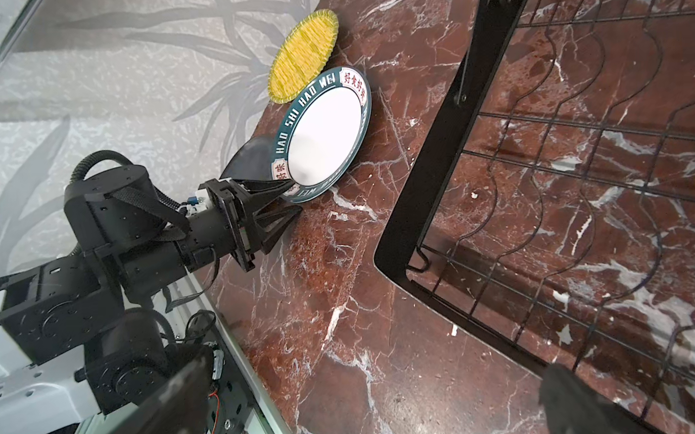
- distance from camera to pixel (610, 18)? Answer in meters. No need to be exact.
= 0.26
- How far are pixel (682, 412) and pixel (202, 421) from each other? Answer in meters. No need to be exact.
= 0.25
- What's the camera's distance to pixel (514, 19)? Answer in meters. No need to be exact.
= 0.29
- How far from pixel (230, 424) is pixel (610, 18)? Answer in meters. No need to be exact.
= 0.56
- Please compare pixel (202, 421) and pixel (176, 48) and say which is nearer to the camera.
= pixel (202, 421)
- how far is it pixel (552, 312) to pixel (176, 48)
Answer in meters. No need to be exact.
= 0.69
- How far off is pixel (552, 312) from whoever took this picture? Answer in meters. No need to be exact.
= 0.24
